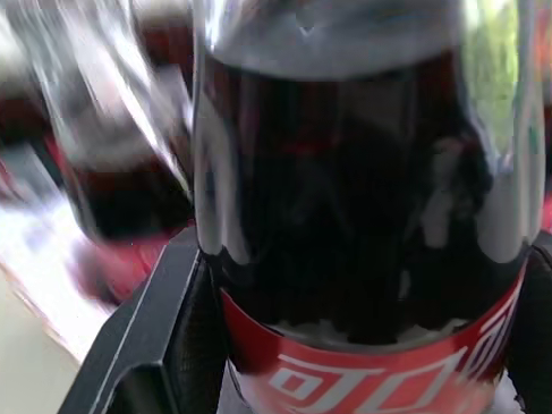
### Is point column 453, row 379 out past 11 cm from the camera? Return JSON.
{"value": false}

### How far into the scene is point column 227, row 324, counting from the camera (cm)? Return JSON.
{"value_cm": 7.1}

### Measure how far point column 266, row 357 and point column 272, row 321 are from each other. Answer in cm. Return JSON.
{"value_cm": 0.8}

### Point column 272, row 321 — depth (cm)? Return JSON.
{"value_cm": 6.1}

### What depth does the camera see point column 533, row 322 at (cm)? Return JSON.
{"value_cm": 6.9}

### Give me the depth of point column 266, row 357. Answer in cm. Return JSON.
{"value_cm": 6.5}

